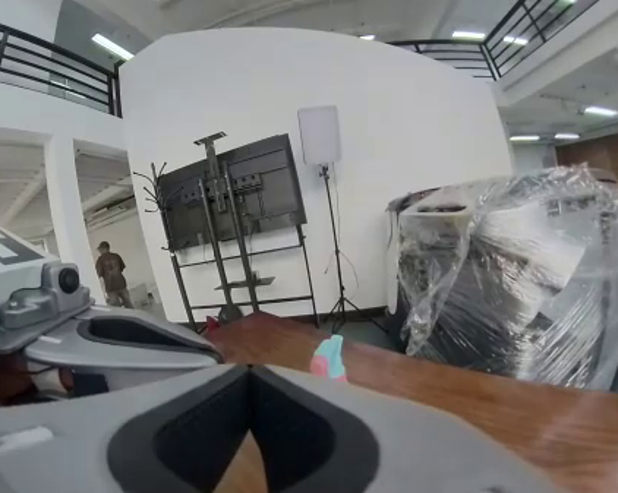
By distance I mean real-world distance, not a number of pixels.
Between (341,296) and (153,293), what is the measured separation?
3.18m

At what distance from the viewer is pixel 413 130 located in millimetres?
1654

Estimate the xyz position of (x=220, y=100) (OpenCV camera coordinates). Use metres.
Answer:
(-0.708, -1.300, 1.635)

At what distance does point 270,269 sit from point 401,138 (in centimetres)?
147.2

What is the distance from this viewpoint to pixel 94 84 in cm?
152.0

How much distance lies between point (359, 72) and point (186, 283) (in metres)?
2.39

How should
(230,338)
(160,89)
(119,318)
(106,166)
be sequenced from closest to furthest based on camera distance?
(119,318) < (230,338) < (160,89) < (106,166)

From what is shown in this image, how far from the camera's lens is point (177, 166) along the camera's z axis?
1730 millimetres

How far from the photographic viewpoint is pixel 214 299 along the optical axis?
186.4 centimetres

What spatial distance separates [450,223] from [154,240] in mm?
2416

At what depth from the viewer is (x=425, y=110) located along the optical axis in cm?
164.8

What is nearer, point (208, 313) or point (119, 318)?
point (119, 318)

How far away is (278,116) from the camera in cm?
163.0

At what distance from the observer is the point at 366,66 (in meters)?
1.59

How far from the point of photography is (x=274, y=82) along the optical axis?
160.3cm

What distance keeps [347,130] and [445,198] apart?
1.26 metres

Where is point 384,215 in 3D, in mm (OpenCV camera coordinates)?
(576, -232, 1712)

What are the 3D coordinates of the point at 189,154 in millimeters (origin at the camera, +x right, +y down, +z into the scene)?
(-1027, -848, 1706)

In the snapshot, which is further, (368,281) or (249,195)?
(368,281)

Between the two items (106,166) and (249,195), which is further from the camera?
(106,166)

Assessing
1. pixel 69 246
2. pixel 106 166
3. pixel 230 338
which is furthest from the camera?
pixel 106 166

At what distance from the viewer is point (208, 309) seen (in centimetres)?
189.3

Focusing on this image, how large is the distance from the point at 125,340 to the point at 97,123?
2788 mm
